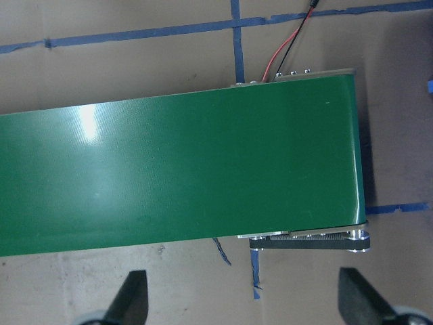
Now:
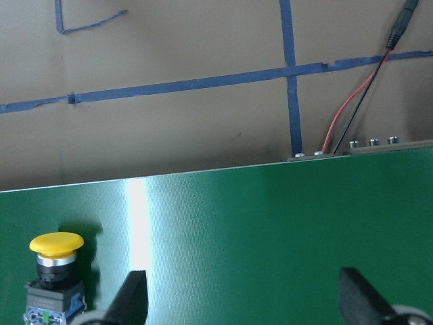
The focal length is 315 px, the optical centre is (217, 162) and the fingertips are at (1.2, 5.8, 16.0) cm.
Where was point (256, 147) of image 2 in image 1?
[208, 86]
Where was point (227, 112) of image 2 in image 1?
[184, 56]
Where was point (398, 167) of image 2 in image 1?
[317, 89]
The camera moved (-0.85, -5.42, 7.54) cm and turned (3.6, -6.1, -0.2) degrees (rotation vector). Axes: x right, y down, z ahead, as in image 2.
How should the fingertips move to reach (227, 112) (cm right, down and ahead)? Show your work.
Same point in image 1: (184, 56)
Lens distortion: small
Corrected for the turn = (184, 56) rotated by (-3.6, 6.1, 0.2) degrees = (218, 78)
Parallax in y = 78 - 112 = -34 px
Pixels from centre = 78 - 162 = -84 px
Depth = (focal length * move down - pixels from centre * move ahead) / parallax = (315 * (-5.42) - (-84) * 7.54) / (-34) = (-1707.3 - (-633.36)) / (-34) = -1073.94 / (-34) = 31.6 cm
Right of the camera = (x - centre x) * depth / focal length = (227 - 217) * 31.6 / 315 = 1.0 cm
Down from the camera = (y - centre y) * depth / focal length = (112 - 162) * 31.6 / 315 = -5.0 cm
Offset = (right, down, depth) - fingertips = (1.0, -5.0, 31.6) - (1.2, 5.8, 16.0) = (-0.2, -10.8, 15.6) cm
Would the fingertips close on that exact spot? no
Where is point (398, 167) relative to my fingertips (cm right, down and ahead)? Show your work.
Same point in image 1: (317, 89)
Lens distortion: small
Corrected for the turn = (317, 89) rotated by (-3.6, 6.1, 0.2) degrees = (354, 107)
Parallax in y = 107 - 167 = -60 px
Pixels from centre = 107 - 162 = -55 px
Depth = (focal length * move down - pixels from centre * move ahead) / parallax = (315 * (-5.42) - (-55) * 7.54) / (-60) = (-1707.3 - (-414.7)) / (-60) = -1292.6 / (-60) = 21.5 cm
Right of the camera = (x - centre x) * depth / focal length = (398 - 217) * 21.5 / 315 = 12.4 cm
Down from the camera = (y - centre y) * depth / focal length = (167 - 162) * 21.5 / 315 = 0.3 cm
Offset = (right, down, depth) - fingertips = (12.4, 0.3, 21.5) - (1.2, 5.8, 16.0) = (11.2, -5.5, 5.5) cm
Would the fingertips close on that exact spot? no
